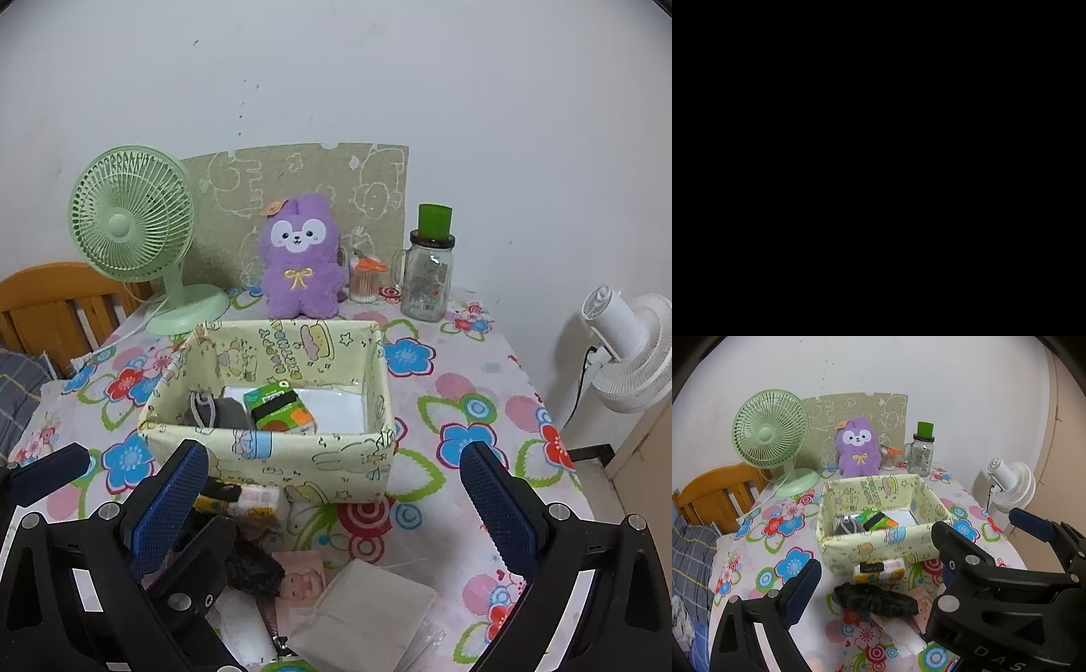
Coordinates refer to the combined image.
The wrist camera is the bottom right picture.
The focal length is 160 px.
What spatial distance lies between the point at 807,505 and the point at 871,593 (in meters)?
0.307

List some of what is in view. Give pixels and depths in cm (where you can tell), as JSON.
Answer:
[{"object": "purple plush", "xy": [858, 450], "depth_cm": 45.4}, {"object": "wooden headboard", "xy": [721, 491]}, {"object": "white fan", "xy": [1011, 489], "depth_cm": 56.0}, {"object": "green-orange tissue pack", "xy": [879, 520], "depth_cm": 30.2}, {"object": "cartoon-printed tissue pack", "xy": [879, 571], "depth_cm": 20.8}, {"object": "cotton-swab tub", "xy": [888, 460], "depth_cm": 53.4}]

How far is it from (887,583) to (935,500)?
0.156m

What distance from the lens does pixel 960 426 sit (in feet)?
1.813

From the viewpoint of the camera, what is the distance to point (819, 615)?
195mm

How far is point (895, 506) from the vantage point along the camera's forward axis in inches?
14.09

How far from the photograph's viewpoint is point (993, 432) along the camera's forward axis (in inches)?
22.76

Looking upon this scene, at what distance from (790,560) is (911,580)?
230mm

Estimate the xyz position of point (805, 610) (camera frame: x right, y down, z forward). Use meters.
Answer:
(-0.118, 0.147, 0.197)

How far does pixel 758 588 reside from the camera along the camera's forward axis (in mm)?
209

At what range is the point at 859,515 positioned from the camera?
0.319 metres

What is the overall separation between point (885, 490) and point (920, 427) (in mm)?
274

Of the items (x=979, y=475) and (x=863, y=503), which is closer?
(x=863, y=503)

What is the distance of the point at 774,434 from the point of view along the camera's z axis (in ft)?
0.895

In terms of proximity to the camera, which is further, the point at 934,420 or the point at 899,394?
the point at 934,420

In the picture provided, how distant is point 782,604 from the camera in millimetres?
61

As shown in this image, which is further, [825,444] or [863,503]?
[825,444]

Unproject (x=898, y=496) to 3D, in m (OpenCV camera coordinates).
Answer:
(0.038, -0.044, 0.343)
